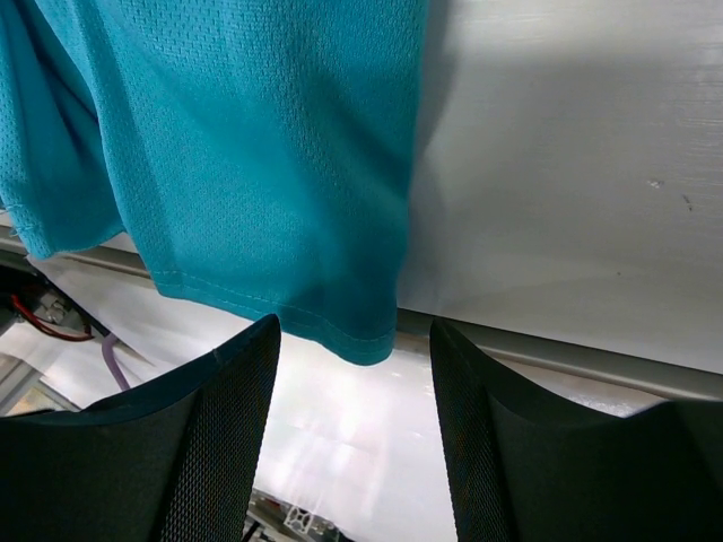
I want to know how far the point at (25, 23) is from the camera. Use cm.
11.7 centimeters.
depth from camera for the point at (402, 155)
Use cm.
9.9 centimeters.
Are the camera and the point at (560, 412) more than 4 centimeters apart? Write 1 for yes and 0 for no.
1
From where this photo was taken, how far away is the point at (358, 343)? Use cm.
13.8 centimeters.
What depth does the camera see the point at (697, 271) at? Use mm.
97 millimeters.
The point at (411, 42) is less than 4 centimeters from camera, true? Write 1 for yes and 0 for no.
0
